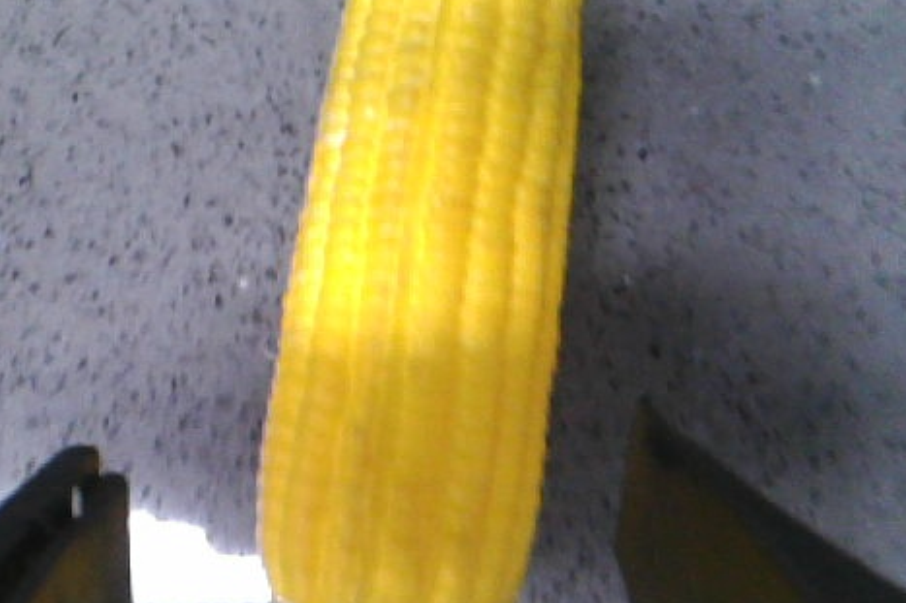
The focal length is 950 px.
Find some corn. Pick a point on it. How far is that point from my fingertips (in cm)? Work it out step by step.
Where the fingertips would meet: at (375, 509), depth ~ 11.7 cm
Corn: at (420, 336), depth ~ 16.0 cm
Forward = object depth - fingertip depth = 16.0 - 11.7 = 4.3 cm
Right of the fingertips ~ 0.9 cm
Down from the fingertips ~ -1.7 cm
Distance = sqrt(forward**2 + right**2 + down**2) = sqrt(4.3**2 + 0.9**2 + (-1.7)**2) = 4.7 cm
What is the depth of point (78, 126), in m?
0.211
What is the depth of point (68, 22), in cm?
21.4
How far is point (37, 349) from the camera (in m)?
0.206
